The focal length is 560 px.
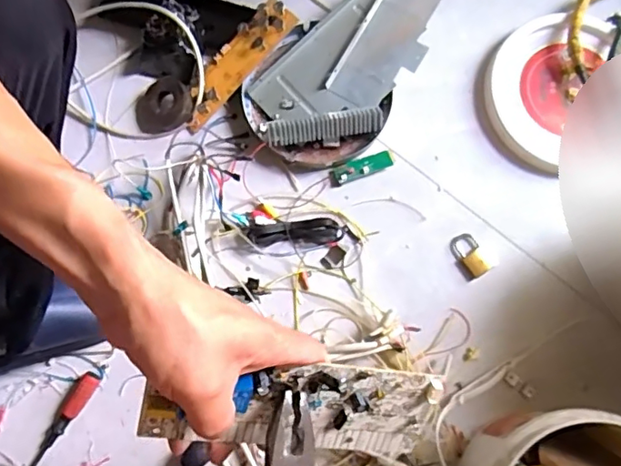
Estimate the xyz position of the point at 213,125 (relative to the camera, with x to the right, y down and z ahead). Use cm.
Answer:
(-13.2, -14.6, 75.0)

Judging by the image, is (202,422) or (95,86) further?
(95,86)

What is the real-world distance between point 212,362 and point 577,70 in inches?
27.49

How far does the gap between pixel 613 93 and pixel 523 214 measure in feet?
0.69

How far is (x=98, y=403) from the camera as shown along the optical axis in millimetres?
688

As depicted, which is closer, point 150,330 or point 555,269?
point 150,330

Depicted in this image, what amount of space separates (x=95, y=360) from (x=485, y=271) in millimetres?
513

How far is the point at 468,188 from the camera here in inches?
30.31

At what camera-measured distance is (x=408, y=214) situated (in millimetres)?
756

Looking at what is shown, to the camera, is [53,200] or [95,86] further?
[95,86]

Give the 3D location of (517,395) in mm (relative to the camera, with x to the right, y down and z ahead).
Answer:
(264, 207, 715)

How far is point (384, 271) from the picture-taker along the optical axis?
73.3 cm

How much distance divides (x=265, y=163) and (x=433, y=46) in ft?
0.94

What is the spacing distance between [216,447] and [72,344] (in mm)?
383

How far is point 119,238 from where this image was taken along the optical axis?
0.941 ft

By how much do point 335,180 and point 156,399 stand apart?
1.540ft

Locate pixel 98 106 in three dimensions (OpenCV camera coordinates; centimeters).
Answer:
(-29.9, -17.7, 77.4)

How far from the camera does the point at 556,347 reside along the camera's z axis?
2.366 feet

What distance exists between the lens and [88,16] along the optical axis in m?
0.76

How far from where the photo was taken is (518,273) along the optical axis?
743 mm

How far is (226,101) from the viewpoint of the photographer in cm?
75.2
